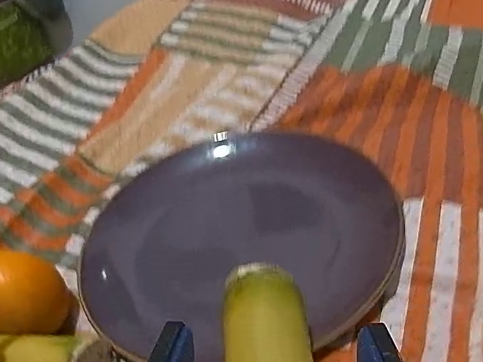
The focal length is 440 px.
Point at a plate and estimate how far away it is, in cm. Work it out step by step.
Pixel: (306, 205)
Opposite edges: (80, 292), (401, 206)
Span in pixels = √((401 − 80)² + (292 − 206)²) = 332 px
Physical span ≈ 19.3 cm
Distance from the camera = focal length × physical span / span in pixels = 440 × 19.3 / 332 = 25.6 cm
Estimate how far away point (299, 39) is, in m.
0.423
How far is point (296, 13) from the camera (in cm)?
49.5
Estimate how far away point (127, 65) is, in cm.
46.2
